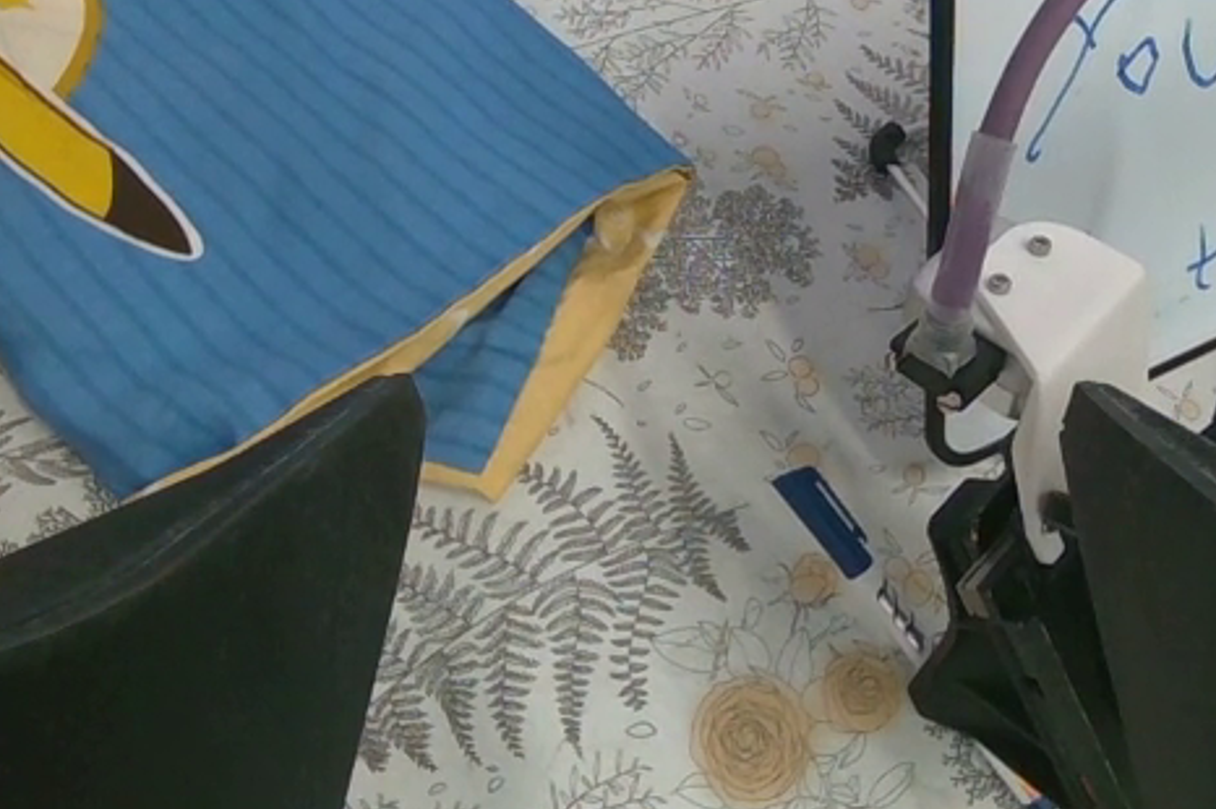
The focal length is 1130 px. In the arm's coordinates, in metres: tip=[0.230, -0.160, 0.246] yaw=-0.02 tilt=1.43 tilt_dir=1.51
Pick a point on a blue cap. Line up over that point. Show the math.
Blue cap: at (818, 507)
Where the gripper would land: (569, 715)
Offset right in the picture ~ 0.079 m
Offset up in the picture ~ 0.070 m
Picture right, in the arm's axes = (cos(yaw), sin(yaw)) = (cos(-0.02), sin(-0.02)) = (1.000, -0.020)
Picture up, in the arm's axes = (-sin(yaw), cos(yaw)) = (0.020, 1.000)
Move = offset right * picture right + offset up * picture up = 0.079 * (1.000, -0.020) + 0.070 * (0.020, 1.000) = (0.080, 0.068) m
Target = tip + move = (0.230, -0.160) + (0.080, 0.068) = (0.310, -0.092) m
Length of the move = sqrt(0.080**2 + 0.068**2) = 0.105 m
Lined up before moving (within 0.02 m)? 0.105 >= 0.02, so no
